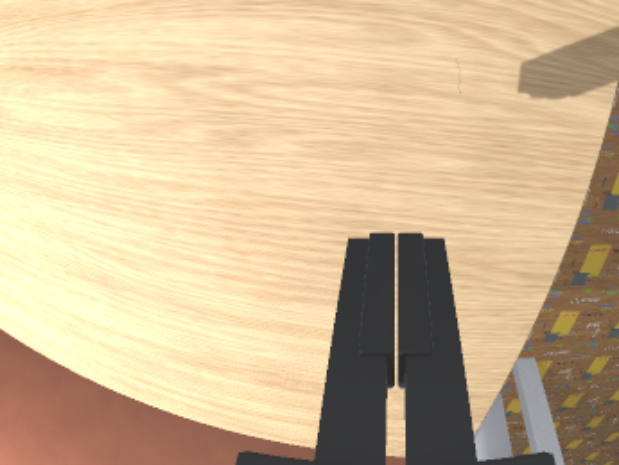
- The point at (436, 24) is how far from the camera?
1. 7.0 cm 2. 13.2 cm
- 2. 13.2 cm
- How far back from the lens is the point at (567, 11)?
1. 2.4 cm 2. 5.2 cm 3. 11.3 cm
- 3. 11.3 cm
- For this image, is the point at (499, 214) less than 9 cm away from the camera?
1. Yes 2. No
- 2. No
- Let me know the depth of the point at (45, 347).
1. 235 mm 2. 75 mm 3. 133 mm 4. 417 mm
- 4. 417 mm
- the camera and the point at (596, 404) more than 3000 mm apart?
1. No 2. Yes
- 1. No
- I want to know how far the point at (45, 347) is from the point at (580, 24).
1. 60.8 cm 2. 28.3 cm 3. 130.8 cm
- 1. 60.8 cm
